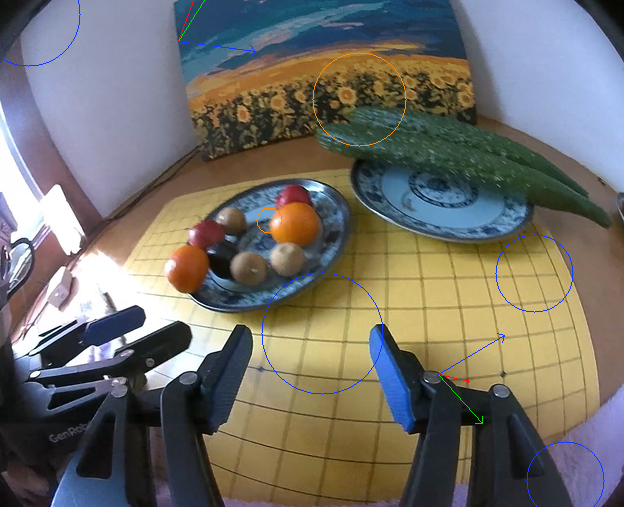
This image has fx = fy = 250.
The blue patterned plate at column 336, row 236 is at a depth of 17.9 centimetres.
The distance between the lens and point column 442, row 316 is 12.9 centimetres.
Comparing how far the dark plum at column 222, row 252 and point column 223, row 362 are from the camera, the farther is the dark plum at column 222, row 252.
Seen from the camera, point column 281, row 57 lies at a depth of 30.4 centimetres.
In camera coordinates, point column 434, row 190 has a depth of 19.9 centimetres.
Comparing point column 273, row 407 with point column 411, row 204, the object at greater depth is point column 411, row 204.
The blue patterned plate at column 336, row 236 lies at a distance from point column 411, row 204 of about 7.3 centimetres.
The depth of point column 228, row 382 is 7.8 centimetres.
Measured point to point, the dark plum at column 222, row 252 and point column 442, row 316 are 15.3 centimetres apart.
